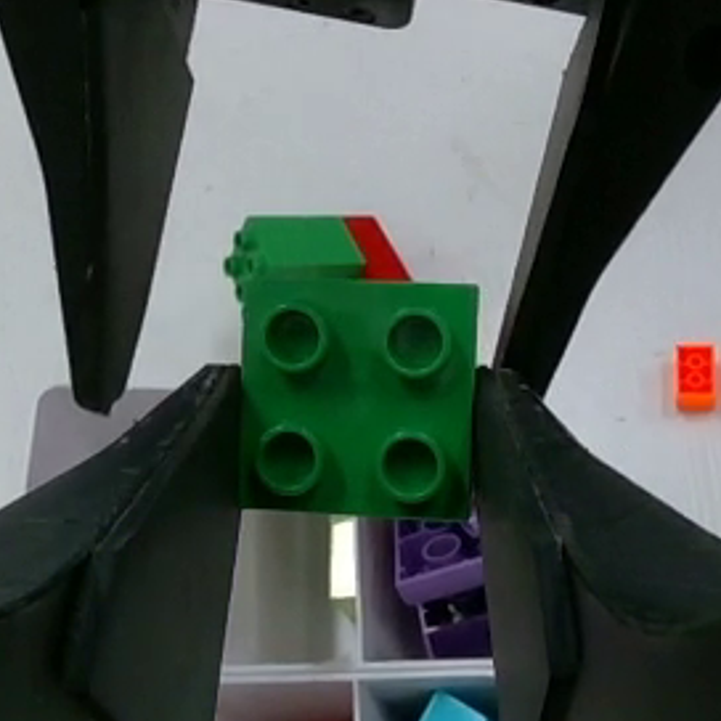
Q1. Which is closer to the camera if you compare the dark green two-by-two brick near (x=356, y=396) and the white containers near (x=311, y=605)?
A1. the dark green two-by-two brick

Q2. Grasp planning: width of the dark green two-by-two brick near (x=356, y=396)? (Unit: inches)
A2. around 1.2 inches

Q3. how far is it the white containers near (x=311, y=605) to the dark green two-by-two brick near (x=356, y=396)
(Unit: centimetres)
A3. around 31.0 centimetres

